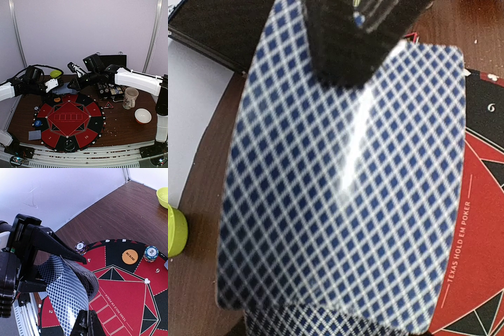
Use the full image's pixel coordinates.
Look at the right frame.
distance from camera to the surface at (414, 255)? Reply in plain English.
Along the camera's viewing axis, the surface at (414, 255) is 5.0 cm out.
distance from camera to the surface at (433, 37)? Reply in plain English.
Along the camera's viewing axis, the surface at (433, 37) is 33.1 cm out.
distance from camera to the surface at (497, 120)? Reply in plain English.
Along the camera's viewing axis, the surface at (497, 120) is 25.3 cm out.
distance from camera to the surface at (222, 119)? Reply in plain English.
Along the camera's viewing axis, the surface at (222, 119) is 46.3 cm out.
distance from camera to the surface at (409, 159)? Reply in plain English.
Along the camera's viewing axis, the surface at (409, 159) is 5.3 cm out.
